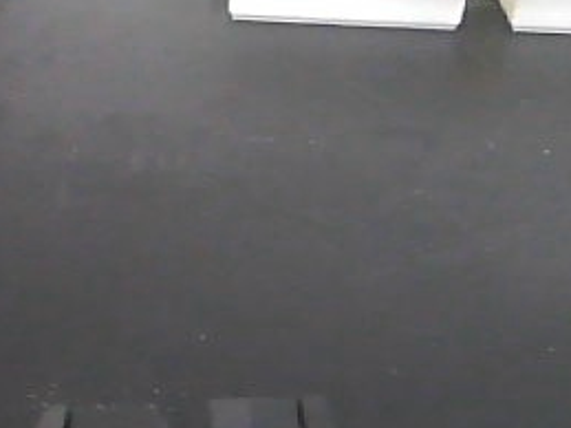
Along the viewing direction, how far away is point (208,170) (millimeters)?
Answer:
467mm
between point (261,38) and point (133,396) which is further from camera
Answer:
point (261,38)
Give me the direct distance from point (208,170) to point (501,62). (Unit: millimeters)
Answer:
200mm
